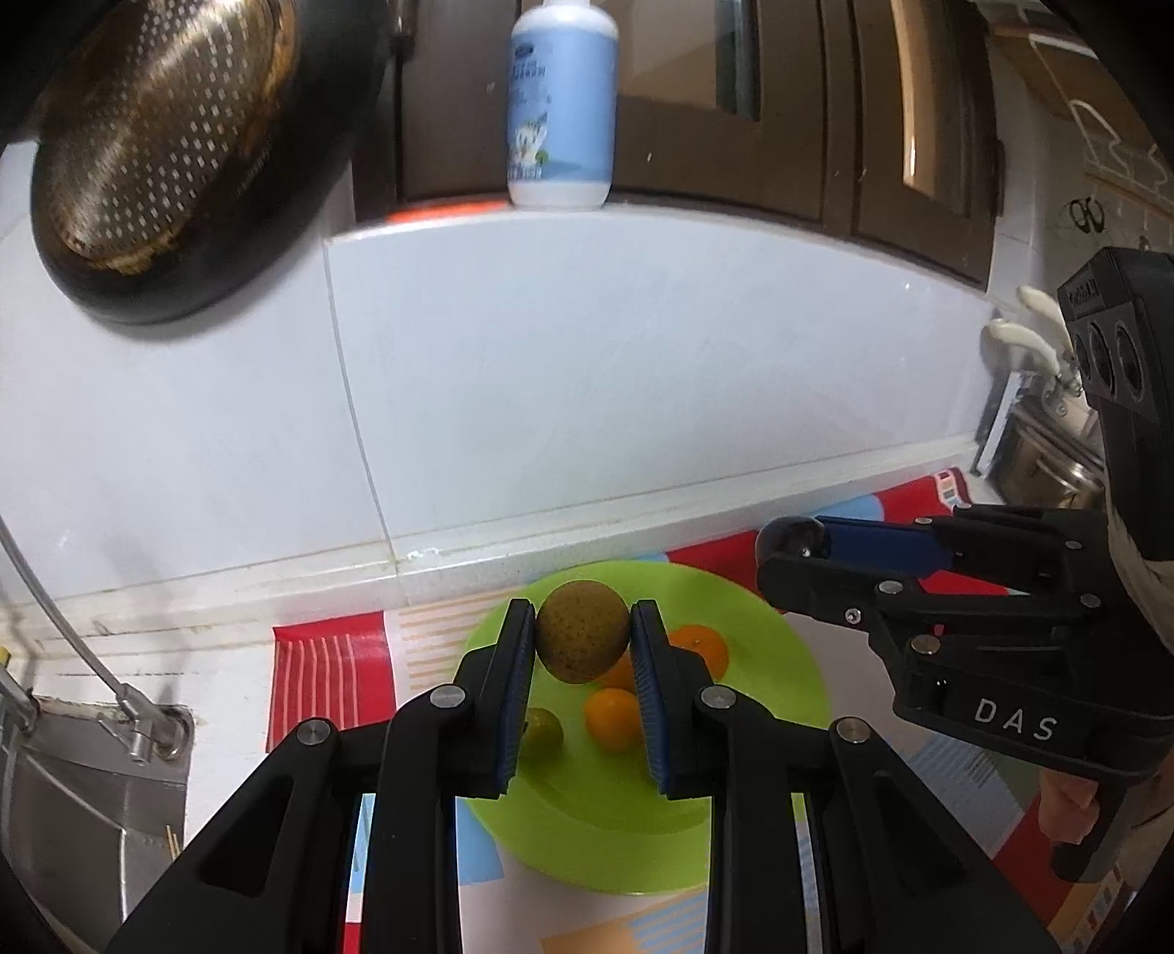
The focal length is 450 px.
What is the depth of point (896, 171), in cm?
27.8
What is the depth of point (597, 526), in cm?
31.6
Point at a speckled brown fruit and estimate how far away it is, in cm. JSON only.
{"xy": [580, 641], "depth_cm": 10.6}
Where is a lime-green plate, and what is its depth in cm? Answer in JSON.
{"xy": [585, 816], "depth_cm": 18.4}
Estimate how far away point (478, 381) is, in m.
0.236
